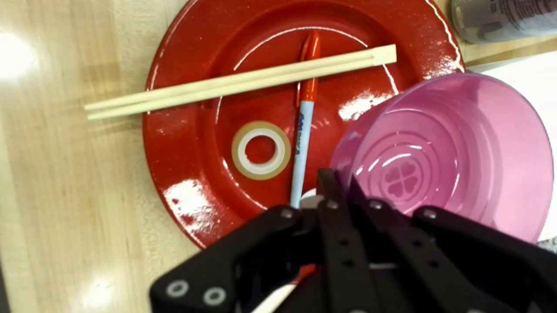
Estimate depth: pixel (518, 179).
17.7 centimeters
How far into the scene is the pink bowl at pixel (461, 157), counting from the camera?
19.3 centimeters
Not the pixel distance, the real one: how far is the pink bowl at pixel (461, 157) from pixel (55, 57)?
27.1 centimeters
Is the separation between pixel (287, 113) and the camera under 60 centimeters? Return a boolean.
true
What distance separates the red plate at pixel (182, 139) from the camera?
23.1 centimeters
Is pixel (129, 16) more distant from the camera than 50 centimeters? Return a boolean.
false
